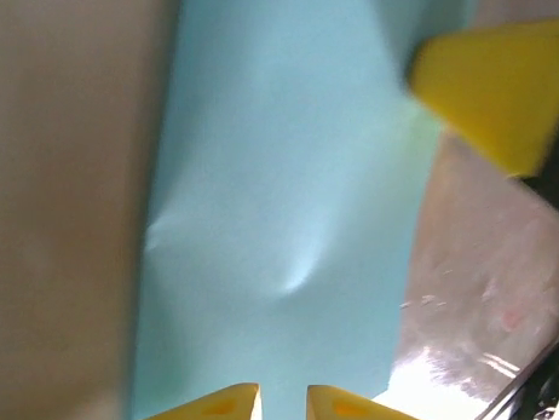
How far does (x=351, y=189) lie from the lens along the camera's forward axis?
0.421ft

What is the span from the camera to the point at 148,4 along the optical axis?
78 mm

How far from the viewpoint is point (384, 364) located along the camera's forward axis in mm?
175

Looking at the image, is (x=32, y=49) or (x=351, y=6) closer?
(x=32, y=49)

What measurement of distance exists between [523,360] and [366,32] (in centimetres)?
28.5

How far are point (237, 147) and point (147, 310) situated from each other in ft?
0.124

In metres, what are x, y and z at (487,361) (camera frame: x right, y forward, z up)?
(0.116, 0.260, -0.084)

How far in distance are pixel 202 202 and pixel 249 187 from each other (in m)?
0.012

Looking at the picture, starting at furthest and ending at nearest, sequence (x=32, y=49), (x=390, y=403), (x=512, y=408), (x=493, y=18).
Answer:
(x=512, y=408), (x=390, y=403), (x=493, y=18), (x=32, y=49)

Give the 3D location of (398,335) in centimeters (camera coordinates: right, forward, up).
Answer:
(4.5, 17.6, -4.7)

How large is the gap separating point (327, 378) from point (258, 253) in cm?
6.2

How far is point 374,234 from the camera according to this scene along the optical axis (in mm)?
143

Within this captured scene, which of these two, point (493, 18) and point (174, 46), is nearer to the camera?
point (174, 46)

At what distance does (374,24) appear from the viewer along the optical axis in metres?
0.115

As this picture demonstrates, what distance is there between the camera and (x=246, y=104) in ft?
0.317

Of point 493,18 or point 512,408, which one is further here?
point 512,408

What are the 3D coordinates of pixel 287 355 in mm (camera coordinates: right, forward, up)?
(2, 132, -41)

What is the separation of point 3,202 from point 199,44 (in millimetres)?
42

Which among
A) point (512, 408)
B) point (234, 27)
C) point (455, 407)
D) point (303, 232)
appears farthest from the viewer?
point (512, 408)

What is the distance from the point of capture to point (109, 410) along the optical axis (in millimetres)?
96

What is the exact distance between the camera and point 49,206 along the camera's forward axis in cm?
7.6

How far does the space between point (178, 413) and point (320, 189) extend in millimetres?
64

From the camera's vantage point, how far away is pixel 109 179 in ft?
0.269
